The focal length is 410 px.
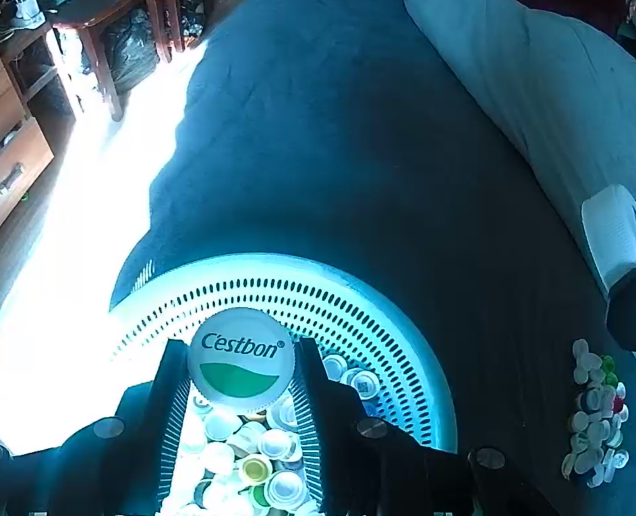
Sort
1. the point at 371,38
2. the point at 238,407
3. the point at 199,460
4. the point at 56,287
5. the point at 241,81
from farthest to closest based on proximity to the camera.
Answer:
1. the point at 371,38
2. the point at 241,81
3. the point at 56,287
4. the point at 199,460
5. the point at 238,407

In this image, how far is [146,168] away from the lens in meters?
0.51

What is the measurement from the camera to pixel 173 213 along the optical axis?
0.48 meters

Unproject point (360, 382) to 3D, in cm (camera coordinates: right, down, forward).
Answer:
(4.6, 12.6, 40.0)

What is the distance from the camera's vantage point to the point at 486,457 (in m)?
0.08

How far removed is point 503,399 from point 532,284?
7.03 inches

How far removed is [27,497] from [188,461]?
300mm

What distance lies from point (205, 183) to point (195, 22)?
3.963 feet

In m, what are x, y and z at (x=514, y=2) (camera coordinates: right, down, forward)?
(0.500, -0.584, 0.737)

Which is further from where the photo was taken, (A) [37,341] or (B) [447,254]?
(B) [447,254]

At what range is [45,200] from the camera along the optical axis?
0.96m

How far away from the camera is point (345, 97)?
63.4 centimetres

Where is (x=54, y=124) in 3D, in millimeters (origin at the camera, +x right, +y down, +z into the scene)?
(-828, -438, 1049)

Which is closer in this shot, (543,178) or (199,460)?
(199,460)

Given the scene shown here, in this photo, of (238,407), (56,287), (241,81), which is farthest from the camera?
(241,81)

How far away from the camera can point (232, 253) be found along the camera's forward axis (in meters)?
0.47

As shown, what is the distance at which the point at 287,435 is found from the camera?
346 mm

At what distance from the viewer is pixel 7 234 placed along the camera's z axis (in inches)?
34.88

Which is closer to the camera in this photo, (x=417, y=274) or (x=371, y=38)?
(x=417, y=274)

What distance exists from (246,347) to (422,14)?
2.994 feet

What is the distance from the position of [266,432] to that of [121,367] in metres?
0.15

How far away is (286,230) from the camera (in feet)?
1.63

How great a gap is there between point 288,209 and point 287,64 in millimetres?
314
